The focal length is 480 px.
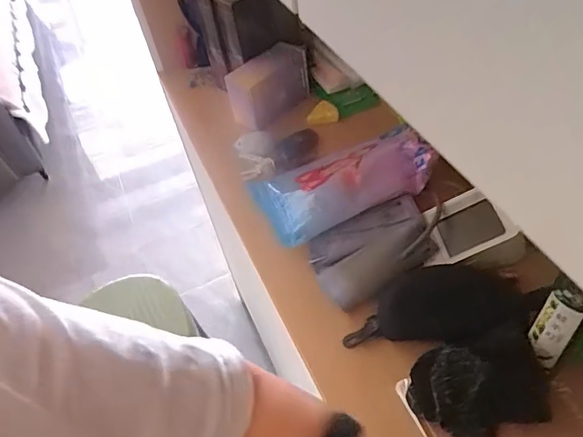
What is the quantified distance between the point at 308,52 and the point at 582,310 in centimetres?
62.7

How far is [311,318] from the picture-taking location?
97.2 centimetres

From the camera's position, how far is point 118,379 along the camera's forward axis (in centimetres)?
24.1

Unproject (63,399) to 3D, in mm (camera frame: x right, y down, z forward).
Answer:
(-100, 79, 220)

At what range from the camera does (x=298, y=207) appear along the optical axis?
65.1 cm

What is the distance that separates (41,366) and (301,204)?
45.6 cm

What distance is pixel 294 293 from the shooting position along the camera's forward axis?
980 millimetres

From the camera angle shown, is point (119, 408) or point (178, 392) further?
point (178, 392)

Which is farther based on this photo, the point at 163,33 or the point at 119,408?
the point at 163,33

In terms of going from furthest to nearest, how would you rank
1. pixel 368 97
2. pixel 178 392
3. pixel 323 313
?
pixel 323 313, pixel 368 97, pixel 178 392

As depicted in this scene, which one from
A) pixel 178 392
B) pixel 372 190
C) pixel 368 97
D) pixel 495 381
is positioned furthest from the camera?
pixel 368 97

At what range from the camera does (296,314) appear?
985 mm

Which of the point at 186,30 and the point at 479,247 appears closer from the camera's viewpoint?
the point at 479,247

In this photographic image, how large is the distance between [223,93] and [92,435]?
818 mm

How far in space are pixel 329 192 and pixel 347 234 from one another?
0.061 metres

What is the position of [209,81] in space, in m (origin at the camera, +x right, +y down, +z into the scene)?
(-0.159, -0.268, 0.955)

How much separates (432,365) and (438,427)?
0.191 feet

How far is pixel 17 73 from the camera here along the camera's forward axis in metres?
2.378

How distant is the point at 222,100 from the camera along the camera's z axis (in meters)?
0.972

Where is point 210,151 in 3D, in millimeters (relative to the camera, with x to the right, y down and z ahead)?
(-171, -143, 1037)

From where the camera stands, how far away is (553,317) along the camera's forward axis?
429 mm

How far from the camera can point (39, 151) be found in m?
2.097

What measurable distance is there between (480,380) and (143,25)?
0.956m
